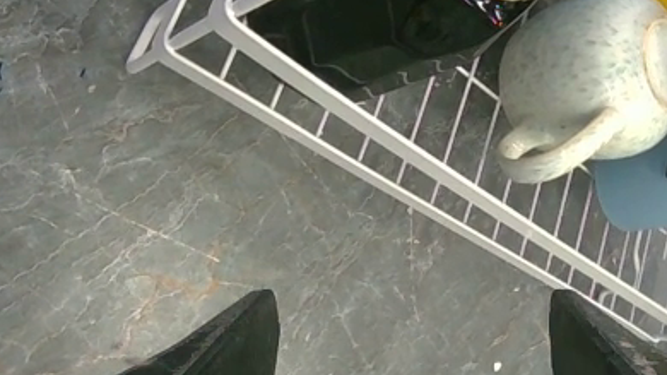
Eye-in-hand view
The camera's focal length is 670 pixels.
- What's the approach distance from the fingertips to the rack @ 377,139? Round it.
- In the gripper's forward direction, the gap from the tips to the rack @ 377,139 measures 5 in.
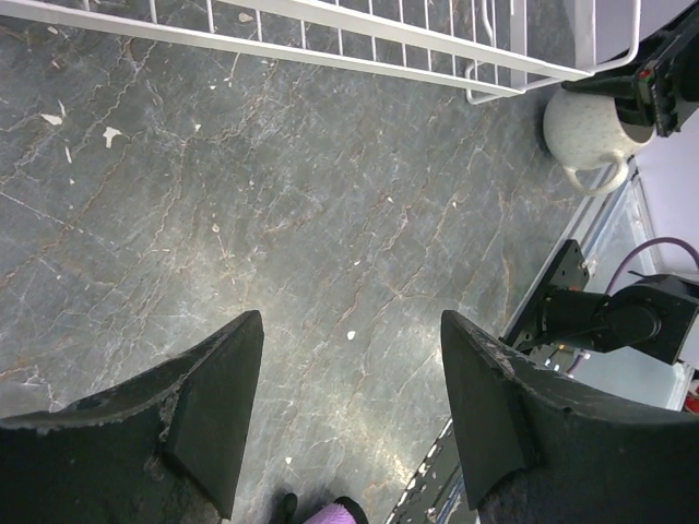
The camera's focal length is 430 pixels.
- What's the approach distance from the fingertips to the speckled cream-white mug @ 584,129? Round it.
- In the gripper's forward direction, the gap from the tips to the speckled cream-white mug @ 584,129 measures 11 in.
